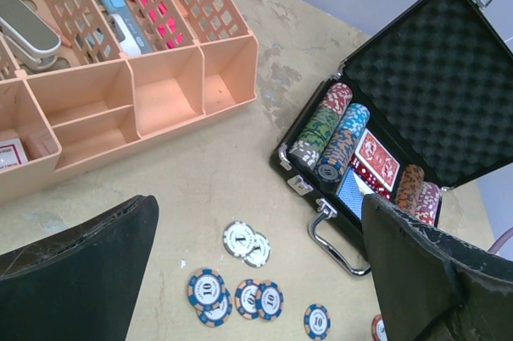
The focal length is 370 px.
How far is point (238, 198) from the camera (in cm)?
43.4
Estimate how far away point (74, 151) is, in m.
0.335
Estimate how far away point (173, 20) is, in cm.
38.5
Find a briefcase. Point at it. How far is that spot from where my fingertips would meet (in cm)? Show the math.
Where the fingertips would meet: pixel (257, 203), depth ≈ 14.8 cm
Briefcase: pixel (454, 112), depth ≈ 56.9 cm
Ahead = object depth - fingertip depth = 56.9 - 14.8 = 42.1 cm
Right of the fingertips ≈ 28.7 cm
Down from the fingertips ≈ -7.1 cm
Distance = √(ahead² + right² + down²) = √(42.1² + 28.7² + (-7.1)²) = 51.4 cm
